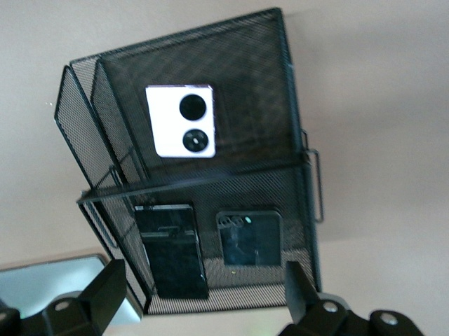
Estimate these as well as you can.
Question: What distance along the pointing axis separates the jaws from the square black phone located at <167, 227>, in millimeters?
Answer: 157 mm.

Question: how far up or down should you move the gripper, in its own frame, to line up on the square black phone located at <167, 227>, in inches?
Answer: Down: 1.1 in.

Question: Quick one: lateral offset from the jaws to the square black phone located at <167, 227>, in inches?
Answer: Left: 2.3 in.

